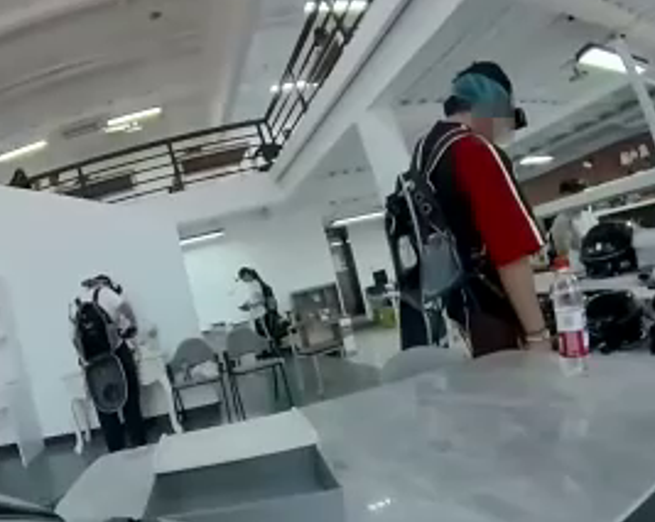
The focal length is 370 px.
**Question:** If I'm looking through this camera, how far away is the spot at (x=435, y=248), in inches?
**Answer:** 50.9 inches

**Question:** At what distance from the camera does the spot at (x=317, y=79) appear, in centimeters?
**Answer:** 456.7 centimeters

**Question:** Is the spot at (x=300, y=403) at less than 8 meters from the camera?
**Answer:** Yes

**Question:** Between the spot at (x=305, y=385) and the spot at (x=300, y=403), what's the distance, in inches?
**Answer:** 20.7 inches

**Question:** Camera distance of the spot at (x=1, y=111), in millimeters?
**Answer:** 5113 millimeters

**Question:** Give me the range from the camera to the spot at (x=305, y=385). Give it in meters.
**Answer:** 3.845 meters

